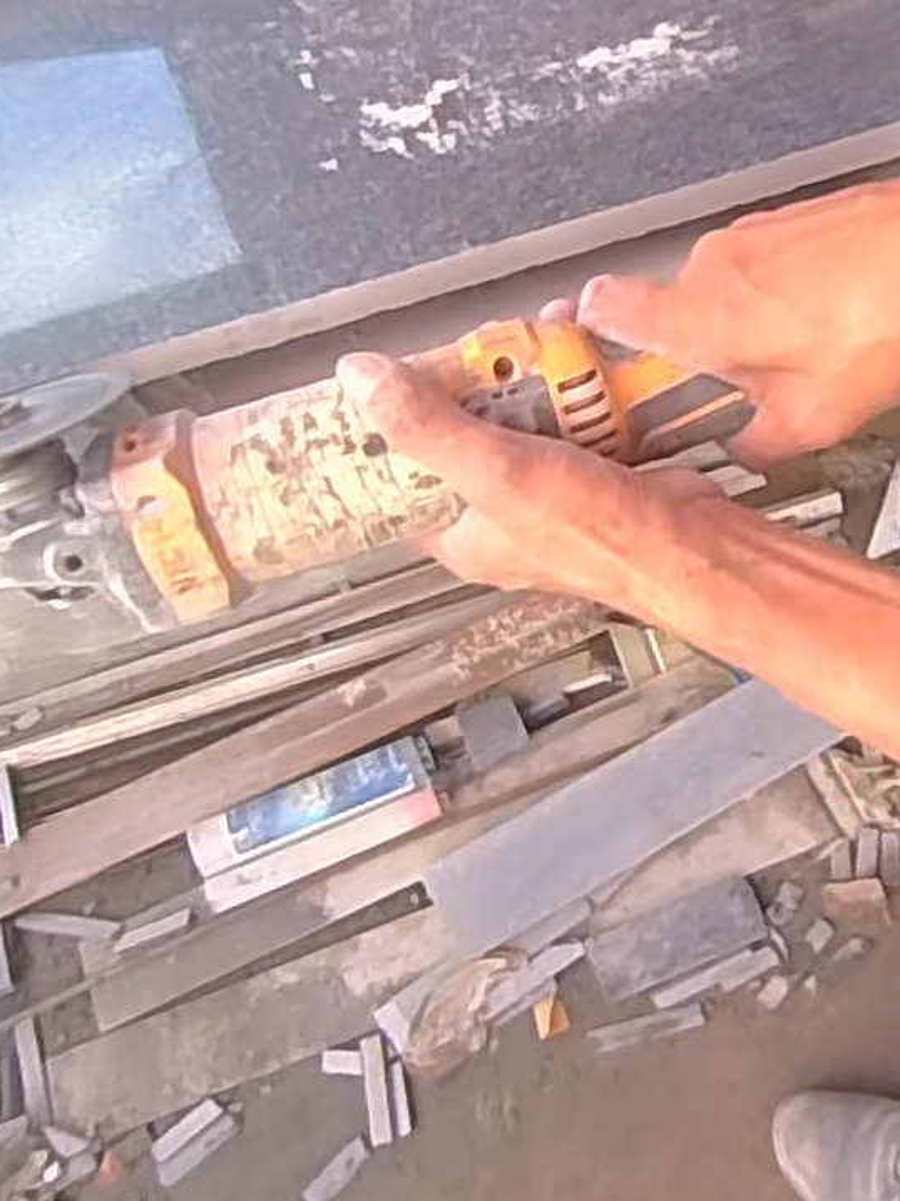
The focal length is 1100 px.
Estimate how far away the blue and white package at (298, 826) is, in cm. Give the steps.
Endpoints: (195, 868), (432, 767)
True size ~ 26.1 cm
Apparent size = sqrt((432 - 195)**2 + (868 - 767)**2) = 258 px
Depth = focal length * true size / apparent size = 1100 * 26.1 / 258 = 111.3 cm
